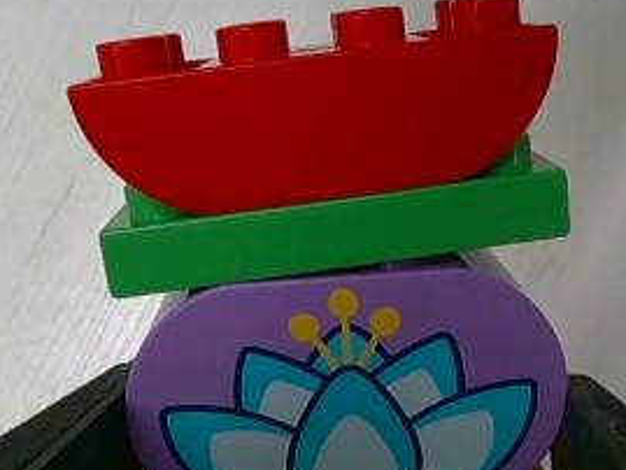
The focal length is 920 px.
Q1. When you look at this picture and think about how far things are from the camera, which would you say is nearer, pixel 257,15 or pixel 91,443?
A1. pixel 91,443

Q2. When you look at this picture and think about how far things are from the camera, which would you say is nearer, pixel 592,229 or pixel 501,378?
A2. pixel 501,378

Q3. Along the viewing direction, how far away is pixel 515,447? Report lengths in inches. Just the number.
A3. 5.1

